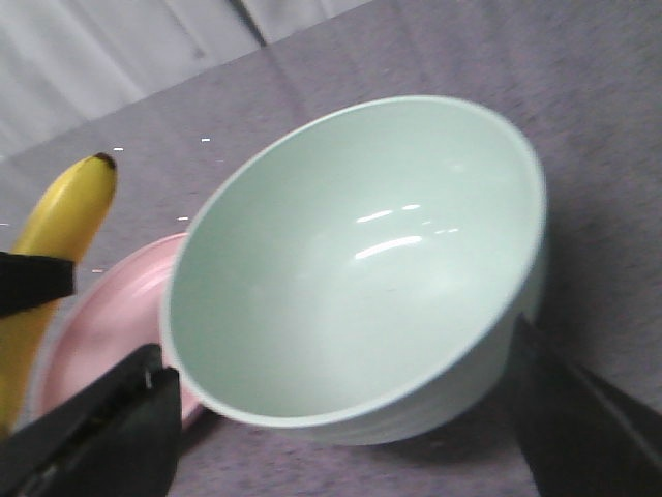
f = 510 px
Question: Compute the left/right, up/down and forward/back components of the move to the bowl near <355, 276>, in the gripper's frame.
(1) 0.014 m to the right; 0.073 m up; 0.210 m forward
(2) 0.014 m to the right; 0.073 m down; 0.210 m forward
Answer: (2) 0.014 m to the right; 0.073 m down; 0.210 m forward

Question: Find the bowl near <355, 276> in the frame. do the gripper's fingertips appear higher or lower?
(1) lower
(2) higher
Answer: (1) lower

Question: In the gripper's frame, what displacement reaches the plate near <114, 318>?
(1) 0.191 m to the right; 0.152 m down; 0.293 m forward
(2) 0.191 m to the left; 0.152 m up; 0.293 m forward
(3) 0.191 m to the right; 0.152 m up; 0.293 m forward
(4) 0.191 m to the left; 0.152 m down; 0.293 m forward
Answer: (4) 0.191 m to the left; 0.152 m down; 0.293 m forward

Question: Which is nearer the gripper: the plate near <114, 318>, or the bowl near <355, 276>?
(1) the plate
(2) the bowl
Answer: (2) the bowl

